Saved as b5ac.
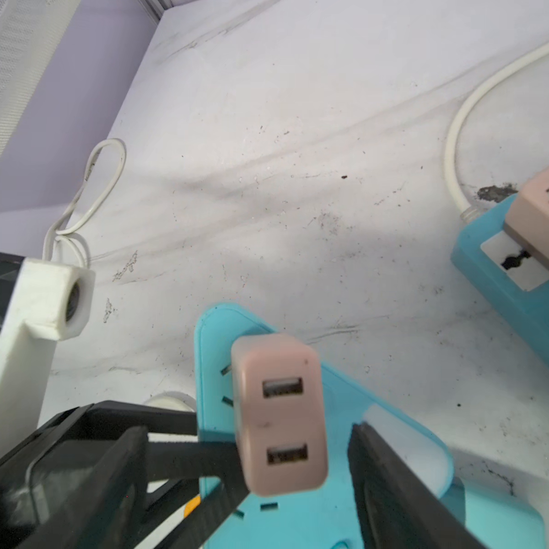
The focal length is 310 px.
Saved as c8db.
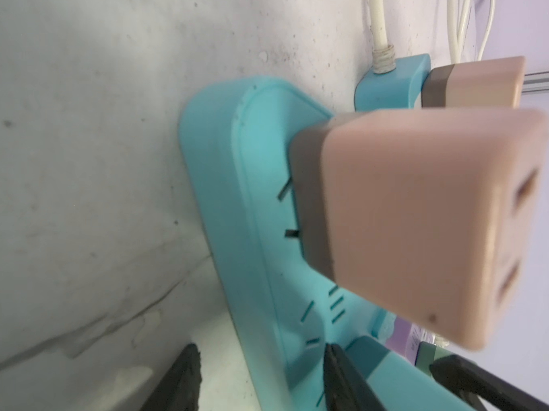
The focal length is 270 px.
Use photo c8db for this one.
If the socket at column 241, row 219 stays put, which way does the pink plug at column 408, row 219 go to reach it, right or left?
left

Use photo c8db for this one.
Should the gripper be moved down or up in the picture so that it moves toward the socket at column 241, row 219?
up

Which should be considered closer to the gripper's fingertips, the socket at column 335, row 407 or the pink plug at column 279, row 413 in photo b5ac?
the pink plug

